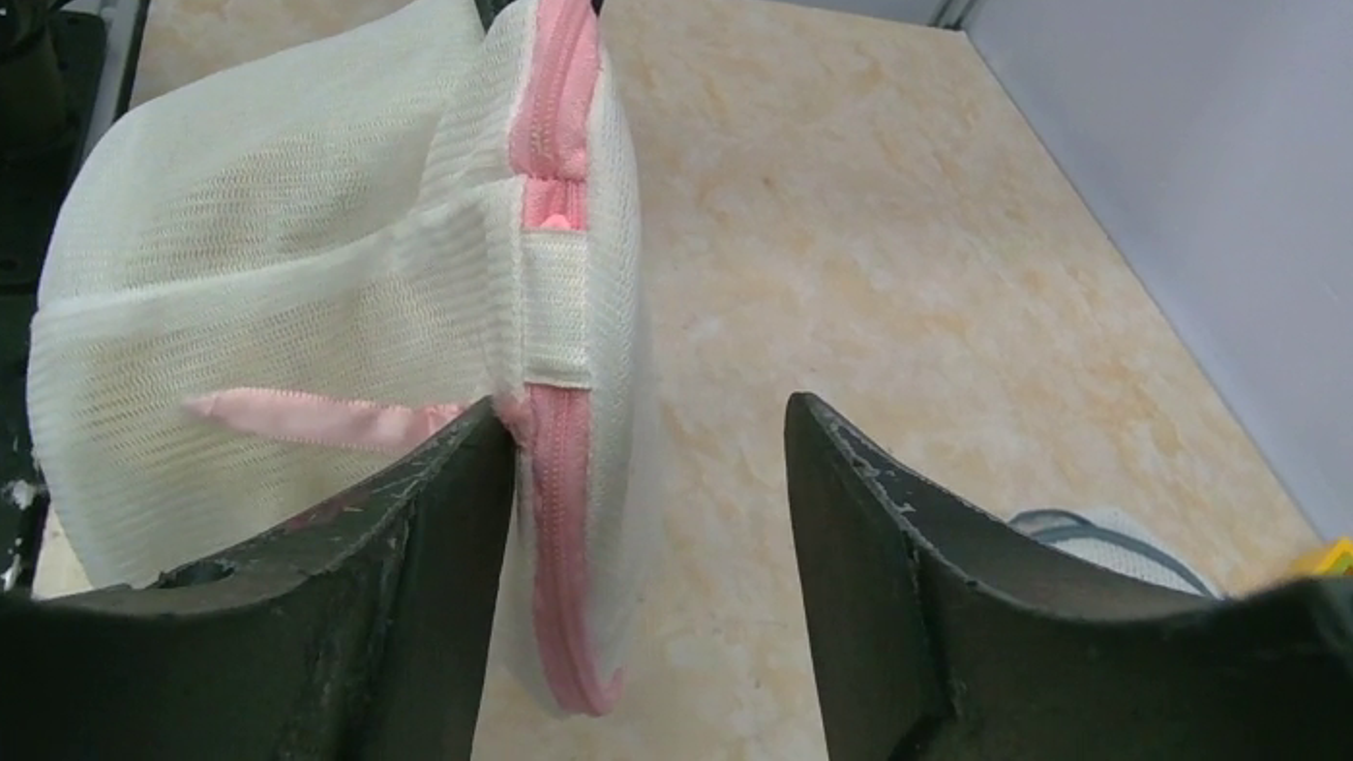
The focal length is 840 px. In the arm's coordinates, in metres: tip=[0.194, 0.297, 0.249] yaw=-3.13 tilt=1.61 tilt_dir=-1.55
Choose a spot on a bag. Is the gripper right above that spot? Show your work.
Bag: pixel (343, 258)
Where the gripper would land: (450, 757)
Error right in the image ≈ -0.059 m
Error up in the image ≈ 0.027 m
Image right, in the arm's axes = (cos(yaw), sin(yaw)) = (cos(-3.13), sin(-3.13)) = (-1.000, -0.012)
Image up, in the arm's axes = (-sin(yaw), cos(yaw)) = (0.012, -1.000)
Move = error right × image right + error up × image up = -0.059 × (-1.000, -0.012) + 0.027 × (0.012, -1.000) = (0.059, -0.026) m
Target = tip + move = (0.194, 0.297) + (0.059, -0.026) = (0.253, 0.271) m
Length of the move = √(0.059² + (-0.026)²) = 0.064 m
Lined up (within 0.02 m)? 0.064 ≥ 0.02, so no
